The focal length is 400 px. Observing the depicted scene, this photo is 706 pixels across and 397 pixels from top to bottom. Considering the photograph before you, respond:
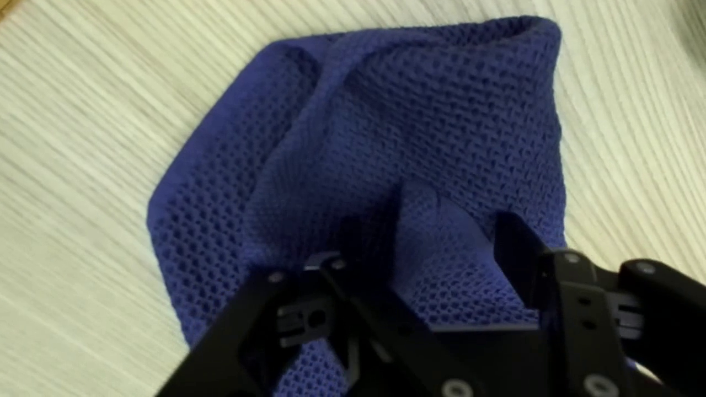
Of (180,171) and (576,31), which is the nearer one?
(180,171)

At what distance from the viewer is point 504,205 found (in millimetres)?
164

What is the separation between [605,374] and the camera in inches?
2.77

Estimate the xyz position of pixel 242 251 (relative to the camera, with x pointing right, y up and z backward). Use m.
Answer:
(-0.046, -0.023, -0.163)

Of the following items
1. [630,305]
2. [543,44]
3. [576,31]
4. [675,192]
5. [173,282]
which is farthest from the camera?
[675,192]

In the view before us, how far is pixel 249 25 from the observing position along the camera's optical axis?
0.510 feet

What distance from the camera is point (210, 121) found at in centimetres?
15.7

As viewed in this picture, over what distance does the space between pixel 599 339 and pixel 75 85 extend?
18.2cm

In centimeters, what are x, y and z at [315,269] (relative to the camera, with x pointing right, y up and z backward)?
(-1.3, -2.3, -12.3)

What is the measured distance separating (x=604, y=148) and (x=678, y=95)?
0.044m

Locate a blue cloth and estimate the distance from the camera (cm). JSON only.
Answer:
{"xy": [341, 165], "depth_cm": 16.7}

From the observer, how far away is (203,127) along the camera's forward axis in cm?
15.7

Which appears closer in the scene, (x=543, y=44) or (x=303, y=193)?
(x=543, y=44)

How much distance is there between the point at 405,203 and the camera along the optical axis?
163mm

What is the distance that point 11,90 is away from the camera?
14.7 cm

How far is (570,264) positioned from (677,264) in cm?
17.1

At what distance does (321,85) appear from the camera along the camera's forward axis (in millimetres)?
135

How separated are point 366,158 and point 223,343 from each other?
97 mm
